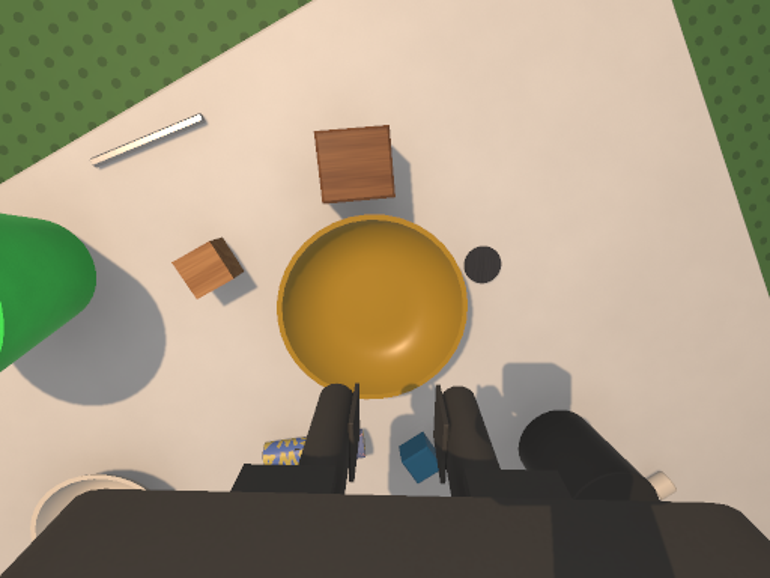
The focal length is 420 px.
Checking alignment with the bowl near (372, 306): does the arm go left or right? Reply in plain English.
Left, that's it.
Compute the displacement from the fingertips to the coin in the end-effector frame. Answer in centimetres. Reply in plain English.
5.5 cm right, 2.0 cm up and 13.5 cm forward, gripper frame.
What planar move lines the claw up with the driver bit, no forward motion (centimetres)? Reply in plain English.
The move is 13.8 cm left and 9.3 cm up.
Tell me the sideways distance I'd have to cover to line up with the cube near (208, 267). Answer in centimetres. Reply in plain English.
Best guess: 10.4 cm left.
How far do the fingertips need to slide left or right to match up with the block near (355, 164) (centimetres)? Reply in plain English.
My estimate is 2.0 cm left.
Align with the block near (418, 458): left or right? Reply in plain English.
The block near (418, 458)? right.
